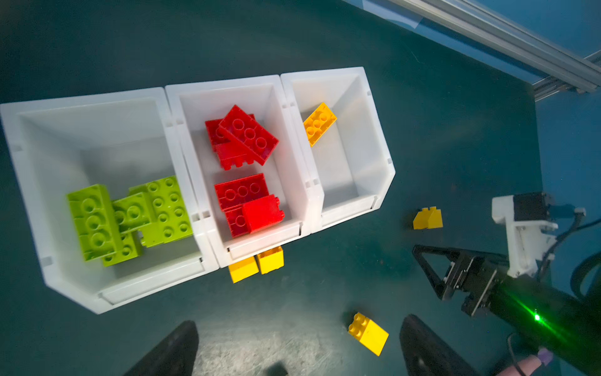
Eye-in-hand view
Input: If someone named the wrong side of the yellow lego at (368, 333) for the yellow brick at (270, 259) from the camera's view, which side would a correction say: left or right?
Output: left
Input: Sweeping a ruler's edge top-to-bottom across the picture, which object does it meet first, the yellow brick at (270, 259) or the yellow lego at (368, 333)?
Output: the yellow brick
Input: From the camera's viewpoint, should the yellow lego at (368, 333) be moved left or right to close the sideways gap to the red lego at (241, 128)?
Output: left
